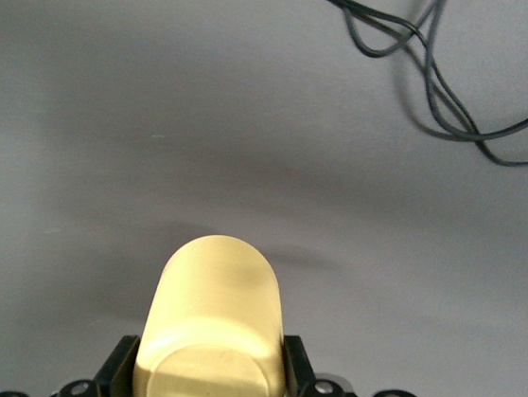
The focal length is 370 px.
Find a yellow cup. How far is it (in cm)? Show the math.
Pixel: (209, 378)
Endpoints: (140, 345), (281, 345)
Span in pixels = 281 - 140 = 141 px
True span ≈ 5.2 cm
Depth = focal length * true span / span in pixels = 370 * 5.2 / 141 = 13.6 cm
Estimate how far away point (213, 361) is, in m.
0.128
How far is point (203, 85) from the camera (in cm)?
26.3
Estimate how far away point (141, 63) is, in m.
0.261
